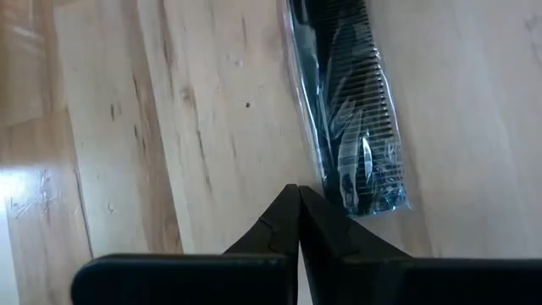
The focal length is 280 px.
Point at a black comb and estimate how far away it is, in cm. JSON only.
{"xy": [349, 100], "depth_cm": 9.6}
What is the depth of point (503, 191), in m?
0.083
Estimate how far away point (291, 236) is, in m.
0.066
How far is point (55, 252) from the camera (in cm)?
10.9
